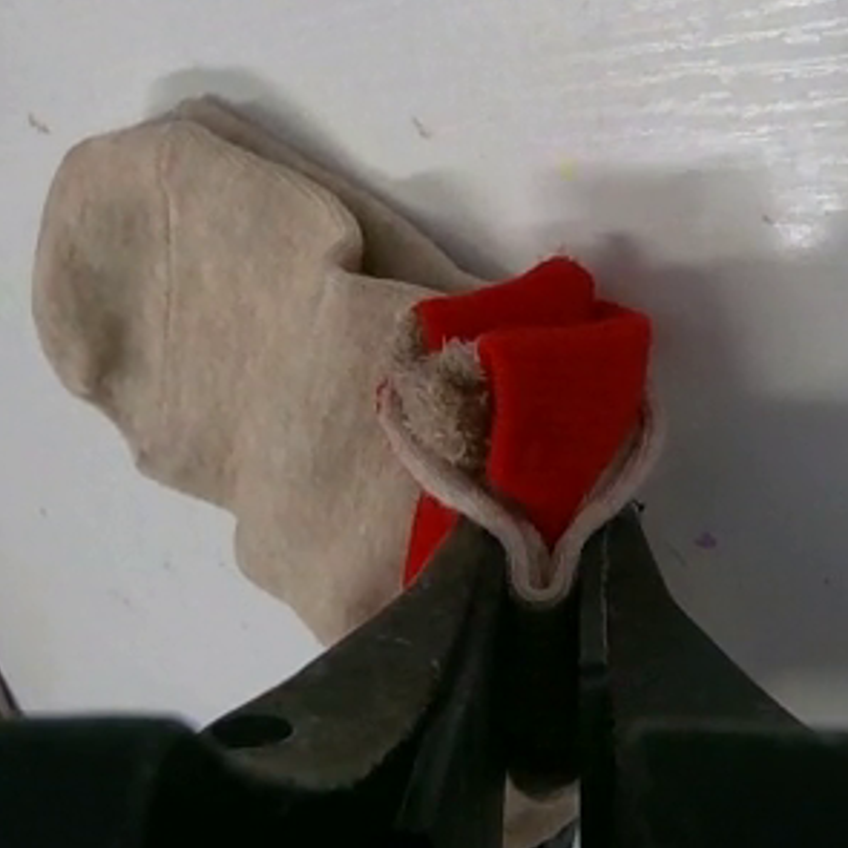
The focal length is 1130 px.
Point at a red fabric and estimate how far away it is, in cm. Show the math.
Position in the image: (561, 352)
Endpoints: (491, 421), (648, 350)
Apparent size = √((648 - 491)² + (421 - 350)²) = 172 px
Actual size ≈ 2.0 cm
Distance = focal length × actual size / apparent size = 1130 × 2.0 / 172 = 13.1 cm
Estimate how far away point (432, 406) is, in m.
0.126
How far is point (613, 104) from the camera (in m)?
0.132
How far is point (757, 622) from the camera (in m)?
0.157
